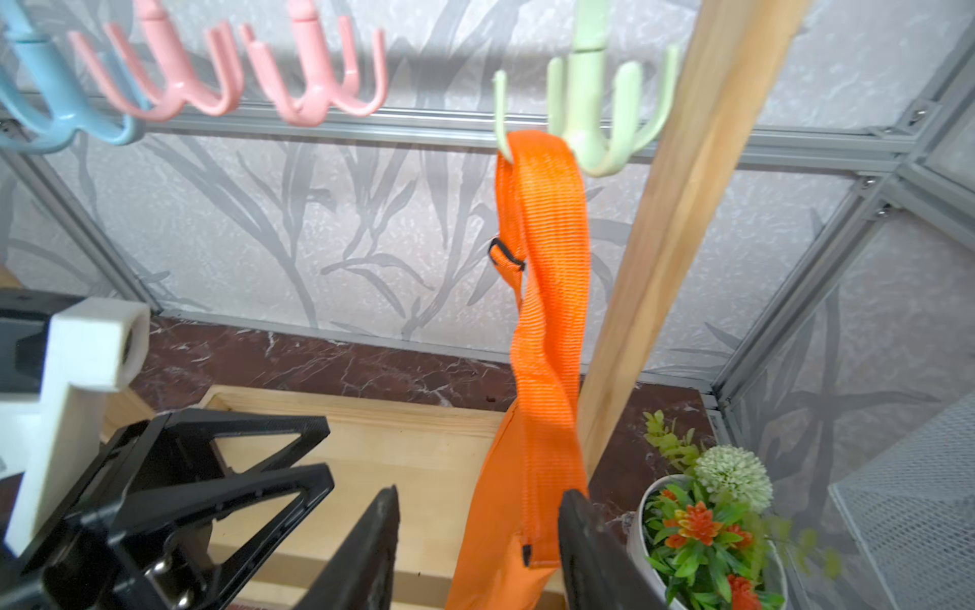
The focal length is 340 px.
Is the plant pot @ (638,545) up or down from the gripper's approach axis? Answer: down
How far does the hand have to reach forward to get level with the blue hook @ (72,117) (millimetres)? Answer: roughly 134mm
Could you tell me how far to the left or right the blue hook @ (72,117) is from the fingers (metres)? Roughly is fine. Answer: left: 0.21m
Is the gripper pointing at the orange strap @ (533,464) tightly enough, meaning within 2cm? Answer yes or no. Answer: no
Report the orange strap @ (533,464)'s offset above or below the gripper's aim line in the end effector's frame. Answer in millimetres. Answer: down: 35mm
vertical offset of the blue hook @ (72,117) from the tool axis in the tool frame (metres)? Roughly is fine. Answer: up: 0.09m
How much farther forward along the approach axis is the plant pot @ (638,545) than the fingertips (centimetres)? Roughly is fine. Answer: roughly 15cm
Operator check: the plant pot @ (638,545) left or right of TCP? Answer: right
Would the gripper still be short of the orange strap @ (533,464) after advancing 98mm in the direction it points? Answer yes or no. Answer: no
